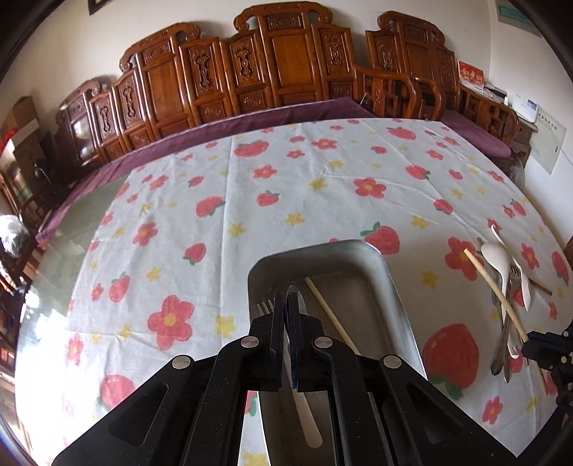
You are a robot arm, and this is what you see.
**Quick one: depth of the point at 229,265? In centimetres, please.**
around 26.6 cm

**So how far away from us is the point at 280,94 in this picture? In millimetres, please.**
around 966 mm

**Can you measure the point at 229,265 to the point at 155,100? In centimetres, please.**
around 122.2 cm

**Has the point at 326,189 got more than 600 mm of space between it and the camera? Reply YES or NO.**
NO

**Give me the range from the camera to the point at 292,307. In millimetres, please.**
around 106 mm

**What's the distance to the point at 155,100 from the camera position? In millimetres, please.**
around 874 mm

